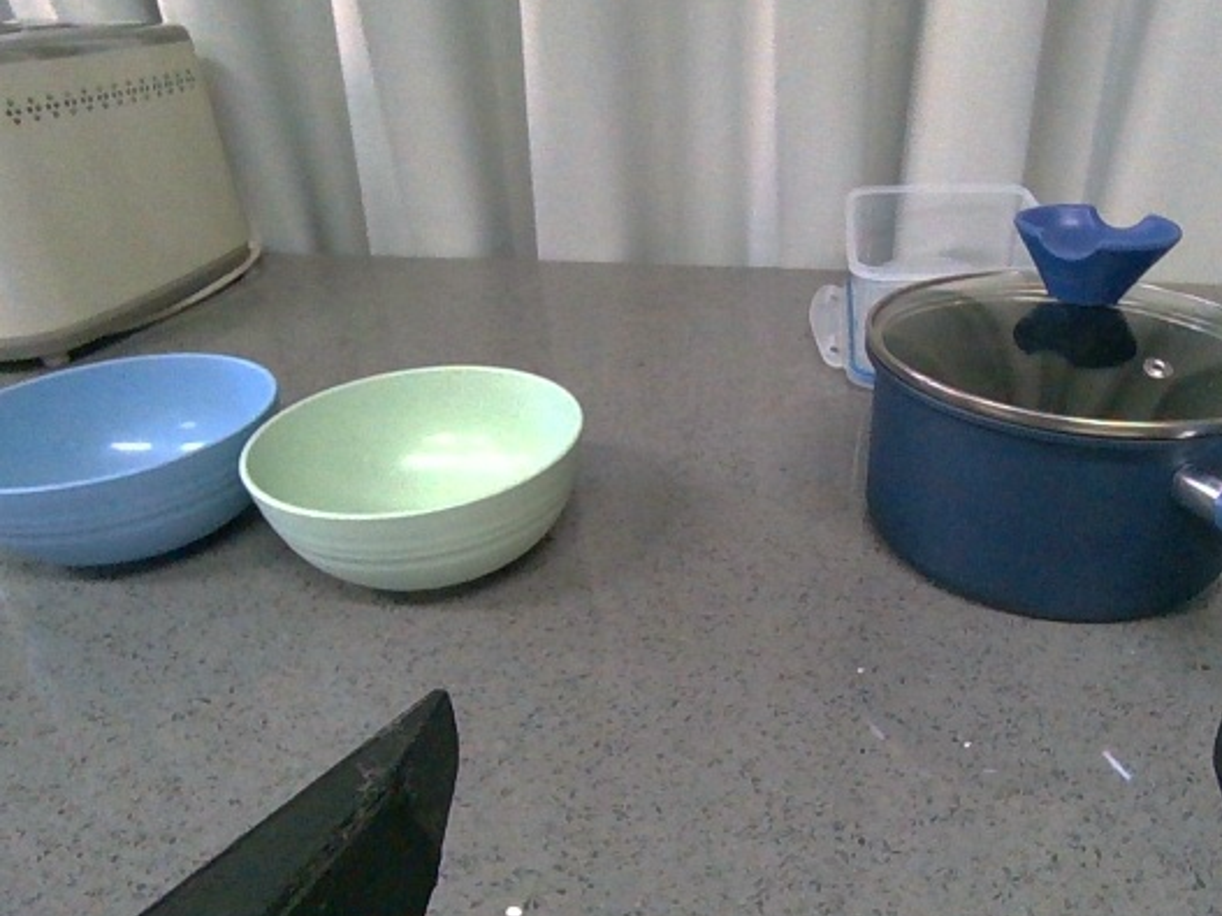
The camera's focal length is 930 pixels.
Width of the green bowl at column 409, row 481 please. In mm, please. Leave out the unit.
128
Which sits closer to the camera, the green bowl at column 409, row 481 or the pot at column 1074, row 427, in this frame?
pot
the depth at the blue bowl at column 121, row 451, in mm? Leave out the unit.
455
